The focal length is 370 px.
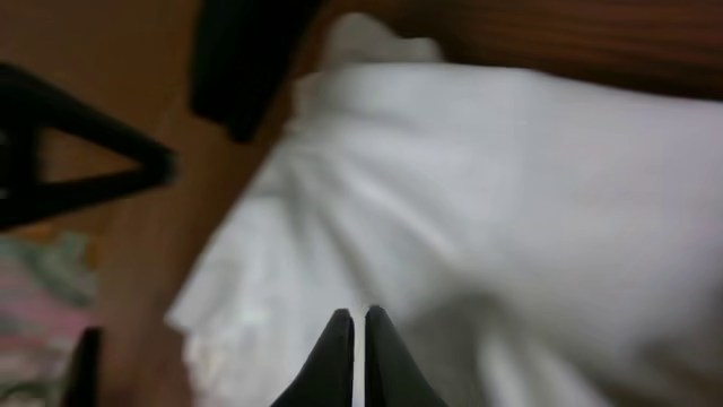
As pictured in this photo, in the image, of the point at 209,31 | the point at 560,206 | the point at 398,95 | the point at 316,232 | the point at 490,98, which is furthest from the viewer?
the point at 209,31

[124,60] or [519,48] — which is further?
[124,60]

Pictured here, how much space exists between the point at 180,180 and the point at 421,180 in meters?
0.412

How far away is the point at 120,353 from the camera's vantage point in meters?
0.430

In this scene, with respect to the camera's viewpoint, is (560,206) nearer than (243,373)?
Yes

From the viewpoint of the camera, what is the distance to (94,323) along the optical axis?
0.602 m

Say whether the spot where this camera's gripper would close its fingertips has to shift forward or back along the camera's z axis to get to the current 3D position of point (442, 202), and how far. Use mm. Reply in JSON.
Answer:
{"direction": "forward", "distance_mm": 54}

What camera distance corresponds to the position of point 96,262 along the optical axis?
0.796 m

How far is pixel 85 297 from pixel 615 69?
3.513 ft

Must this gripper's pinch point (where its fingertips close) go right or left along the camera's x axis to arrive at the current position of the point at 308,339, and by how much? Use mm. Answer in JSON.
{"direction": "left", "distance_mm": 24}

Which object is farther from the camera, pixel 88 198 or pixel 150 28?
pixel 150 28

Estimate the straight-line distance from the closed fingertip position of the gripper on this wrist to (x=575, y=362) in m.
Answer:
0.063

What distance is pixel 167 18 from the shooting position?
67.5 centimetres

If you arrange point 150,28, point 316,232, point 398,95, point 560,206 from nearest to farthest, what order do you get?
point 560,206, point 398,95, point 316,232, point 150,28

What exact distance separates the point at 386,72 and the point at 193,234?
0.272 metres

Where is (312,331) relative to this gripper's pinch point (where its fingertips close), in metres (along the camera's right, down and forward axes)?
(-0.023, 0.029, 0.086)

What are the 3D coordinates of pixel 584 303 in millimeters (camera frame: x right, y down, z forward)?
(65, 29, 104)

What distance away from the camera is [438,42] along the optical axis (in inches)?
7.19

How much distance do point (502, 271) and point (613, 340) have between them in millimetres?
36

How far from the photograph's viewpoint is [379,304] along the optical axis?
6.13 inches

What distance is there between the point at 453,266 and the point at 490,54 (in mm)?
90

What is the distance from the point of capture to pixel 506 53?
0.148m

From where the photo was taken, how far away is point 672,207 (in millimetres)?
94

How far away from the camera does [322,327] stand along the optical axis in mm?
176

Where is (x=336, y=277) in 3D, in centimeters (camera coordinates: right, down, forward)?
(-1.1, 3.7, 18.0)

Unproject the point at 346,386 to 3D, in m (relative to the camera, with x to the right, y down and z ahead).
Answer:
(-0.002, 0.031, 0.062)

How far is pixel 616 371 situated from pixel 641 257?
1.21 inches
